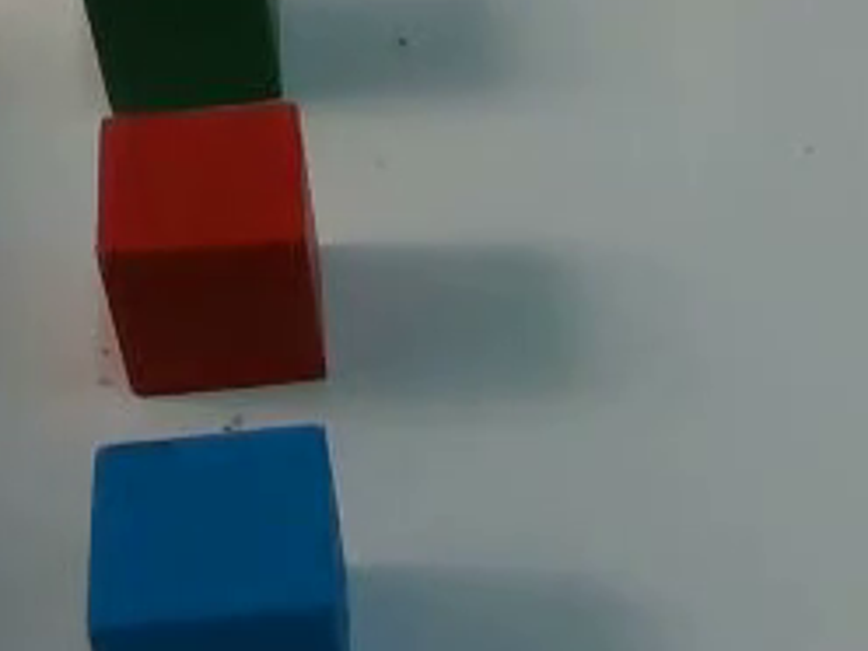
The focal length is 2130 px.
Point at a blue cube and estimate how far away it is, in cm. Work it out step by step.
Position in the image: (218, 593)
Edge pixels: (89, 608), (343, 581)
Size in the image = sqrt((343 - 89)^2 + (608 - 581)^2) = 255 px
Physical size ≈ 4.9 cm
Depth = focal length * physical size / size in the image = 2130 * 4.9 / 255 = 40.9 cm
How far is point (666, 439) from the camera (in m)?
0.497
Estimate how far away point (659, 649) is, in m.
0.461
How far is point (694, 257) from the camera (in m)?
0.533
